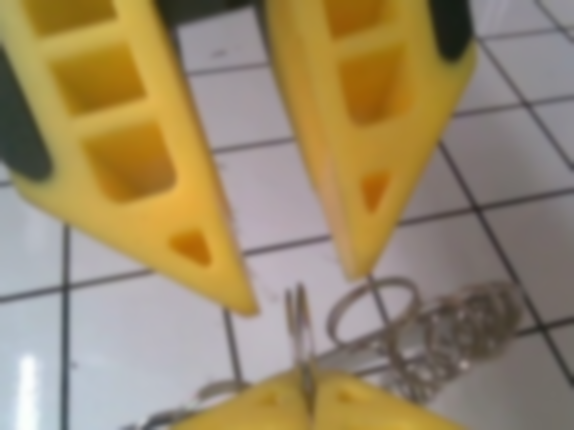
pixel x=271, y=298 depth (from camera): 33 cm
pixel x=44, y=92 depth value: 7 cm
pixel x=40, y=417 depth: 28 cm
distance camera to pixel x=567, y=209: 38 cm
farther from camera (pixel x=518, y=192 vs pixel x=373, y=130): pixel x=518, y=192
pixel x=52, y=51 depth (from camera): 7 cm
